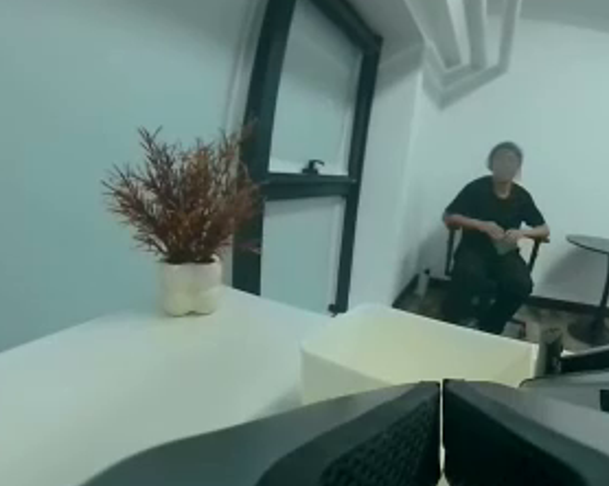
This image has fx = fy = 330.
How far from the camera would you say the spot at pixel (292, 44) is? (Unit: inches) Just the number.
49.4
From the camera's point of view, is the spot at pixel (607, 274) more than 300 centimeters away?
No
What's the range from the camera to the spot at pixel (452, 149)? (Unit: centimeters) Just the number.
255.6
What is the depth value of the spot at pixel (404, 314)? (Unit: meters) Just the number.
0.336
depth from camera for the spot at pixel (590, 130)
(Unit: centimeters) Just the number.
188.4
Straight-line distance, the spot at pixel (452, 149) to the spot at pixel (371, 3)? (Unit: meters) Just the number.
1.596
